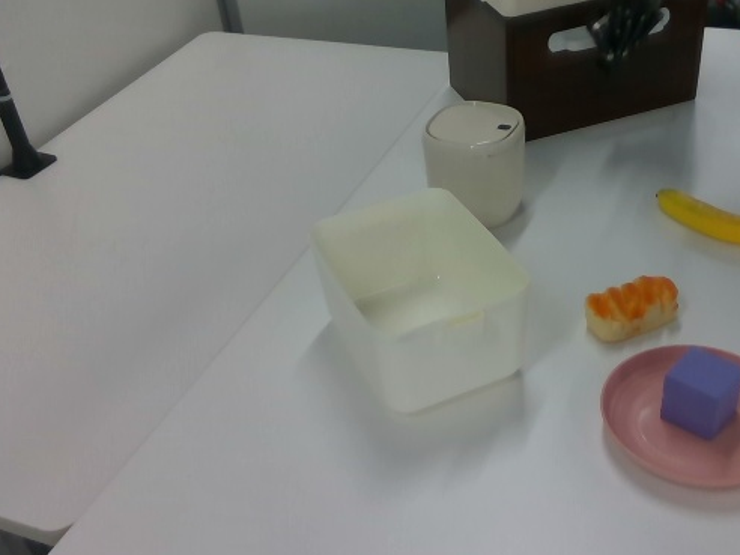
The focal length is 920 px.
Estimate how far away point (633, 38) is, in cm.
136.2
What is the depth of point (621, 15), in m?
1.297
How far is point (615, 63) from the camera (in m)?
1.388
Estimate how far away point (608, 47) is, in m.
1.337
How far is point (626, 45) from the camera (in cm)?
135.8
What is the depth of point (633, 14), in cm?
130.9
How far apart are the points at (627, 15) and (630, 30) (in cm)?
4.1
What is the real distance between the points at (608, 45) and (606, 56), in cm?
4.0
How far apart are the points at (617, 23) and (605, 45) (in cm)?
3.8
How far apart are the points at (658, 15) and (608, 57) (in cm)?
9.2
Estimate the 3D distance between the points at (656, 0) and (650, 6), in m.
0.011
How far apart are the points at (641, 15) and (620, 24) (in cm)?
3.2
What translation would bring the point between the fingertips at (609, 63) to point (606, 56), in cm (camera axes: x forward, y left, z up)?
-2.3, 0.9, 0.6
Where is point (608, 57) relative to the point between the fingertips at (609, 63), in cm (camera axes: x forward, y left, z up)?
-2.5, 0.7, 0.4
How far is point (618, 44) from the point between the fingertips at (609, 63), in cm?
5.4
